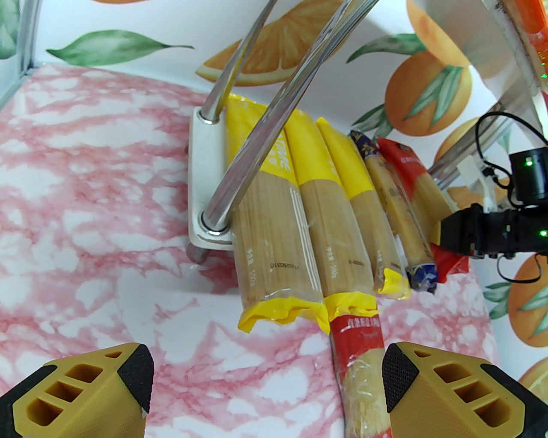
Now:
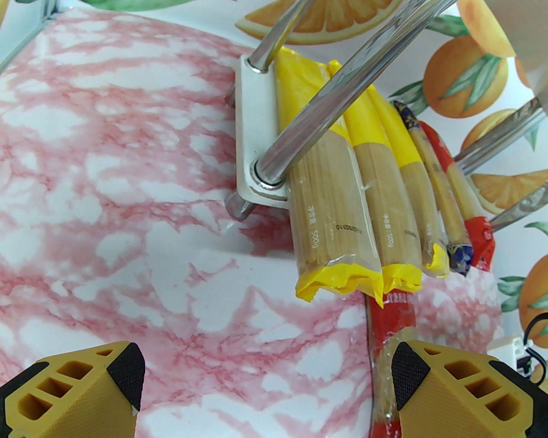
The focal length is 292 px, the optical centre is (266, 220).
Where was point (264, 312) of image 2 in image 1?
[226, 344]
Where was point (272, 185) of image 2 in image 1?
[218, 231]
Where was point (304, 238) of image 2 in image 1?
[244, 278]
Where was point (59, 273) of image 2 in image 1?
[46, 314]
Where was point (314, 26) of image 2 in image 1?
[269, 65]
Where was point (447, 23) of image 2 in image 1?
[402, 42]
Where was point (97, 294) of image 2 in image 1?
[78, 332]
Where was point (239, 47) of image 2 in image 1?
[199, 95]
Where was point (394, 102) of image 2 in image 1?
[350, 132]
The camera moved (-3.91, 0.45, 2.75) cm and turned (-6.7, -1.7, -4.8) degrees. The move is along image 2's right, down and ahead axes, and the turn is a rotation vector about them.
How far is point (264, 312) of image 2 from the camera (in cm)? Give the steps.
In image 1: (226, 344)
Lens distortion: too large to triangulate
Depth ≈ 25.2 cm
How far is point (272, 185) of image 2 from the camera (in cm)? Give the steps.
In image 1: (218, 231)
Lens distortion: small
With the camera's turn undone = (218, 231) rotated by (6.7, 1.7, 4.8) degrees = (227, 193)
Disparity in x = 227 - 272 = -45 px
Pixels from centre = 227 - 266 = -39 px
Depth = (focal length * move right - pixels from centre * move ahead) / disparity = (292 * (-3.91) - (-39) * 2.75) / (-45) = (-1141.72 - (-107.25)) / (-45) = -1034.47 / (-45) = 23.0 cm
